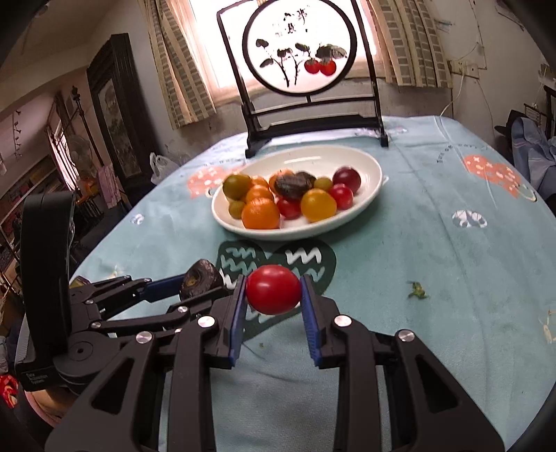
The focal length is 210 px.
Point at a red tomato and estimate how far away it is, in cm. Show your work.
Location: (273, 289)
Edge pixels: (273, 264), (273, 315)
Size in the image = 315 - 264 = 51 px
True size ~ 2.7 cm
Depth = focal length * true size / size in the image = 210 * 2.7 / 51 = 11.1 cm
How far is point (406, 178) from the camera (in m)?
0.286
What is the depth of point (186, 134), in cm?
136.6
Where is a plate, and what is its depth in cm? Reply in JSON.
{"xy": [319, 160], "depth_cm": 38.3}
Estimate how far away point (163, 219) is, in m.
0.386
